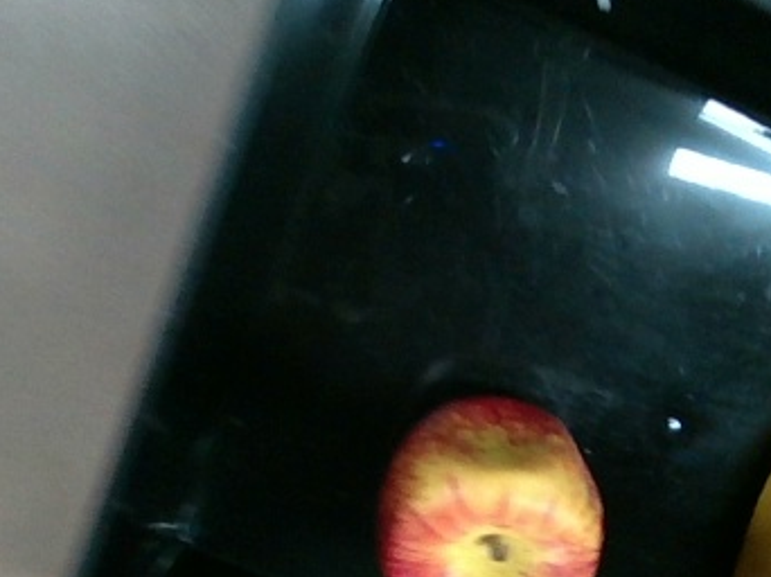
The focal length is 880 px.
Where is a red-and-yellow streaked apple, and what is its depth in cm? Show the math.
Position in the image: (492, 519)
Edges: (379, 521), (600, 521)
Apparent size = 600 - 379 = 221 px
Actual size: about 6.6 cm
Depth = focal length * actual size / apparent size = 880 * 6.6 / 221 = 26.3 cm
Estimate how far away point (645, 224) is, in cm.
29.7
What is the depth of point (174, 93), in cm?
28.1
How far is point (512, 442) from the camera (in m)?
0.267
